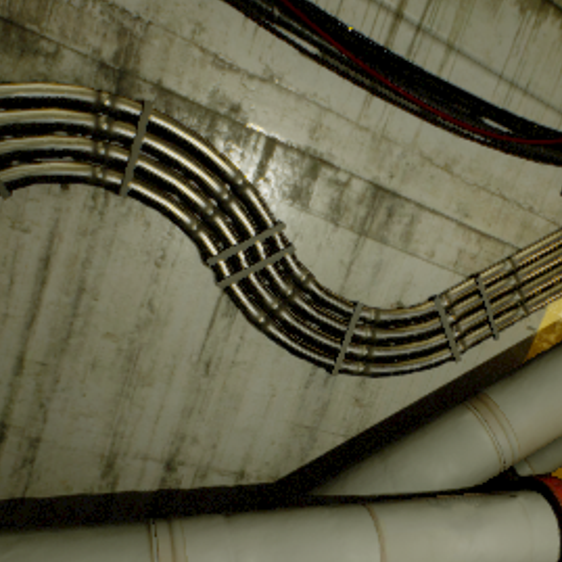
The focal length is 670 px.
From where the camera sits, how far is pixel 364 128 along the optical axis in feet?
12.6

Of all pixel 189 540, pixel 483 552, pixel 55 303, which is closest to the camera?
pixel 189 540

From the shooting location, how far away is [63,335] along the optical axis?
11.9ft

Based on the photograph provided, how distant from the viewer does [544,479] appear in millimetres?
3435

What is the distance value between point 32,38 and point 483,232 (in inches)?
100

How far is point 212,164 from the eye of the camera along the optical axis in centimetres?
360

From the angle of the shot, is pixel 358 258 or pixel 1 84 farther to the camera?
pixel 358 258

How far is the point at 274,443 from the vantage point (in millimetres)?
4005

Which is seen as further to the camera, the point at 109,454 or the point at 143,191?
the point at 109,454

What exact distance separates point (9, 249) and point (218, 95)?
1.26 metres

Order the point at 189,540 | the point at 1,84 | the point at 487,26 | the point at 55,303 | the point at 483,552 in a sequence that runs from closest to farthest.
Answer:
the point at 189,540, the point at 483,552, the point at 1,84, the point at 55,303, the point at 487,26

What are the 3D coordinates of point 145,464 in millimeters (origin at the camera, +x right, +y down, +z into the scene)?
(-764, 1069, 3824)

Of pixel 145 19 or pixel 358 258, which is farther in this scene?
pixel 358 258

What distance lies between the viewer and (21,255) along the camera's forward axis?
351cm

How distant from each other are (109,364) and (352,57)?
2.02 metres

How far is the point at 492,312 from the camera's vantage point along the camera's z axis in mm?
4130

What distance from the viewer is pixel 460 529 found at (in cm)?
309

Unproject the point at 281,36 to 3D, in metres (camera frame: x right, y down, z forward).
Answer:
(0.03, -1.15, 3.62)

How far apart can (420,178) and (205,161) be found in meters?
1.23

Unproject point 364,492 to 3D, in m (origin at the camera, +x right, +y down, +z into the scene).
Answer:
(0.46, 1.15, 3.47)

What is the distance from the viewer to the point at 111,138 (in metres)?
3.48

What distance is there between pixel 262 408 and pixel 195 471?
539 millimetres

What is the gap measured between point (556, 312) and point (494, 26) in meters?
1.78
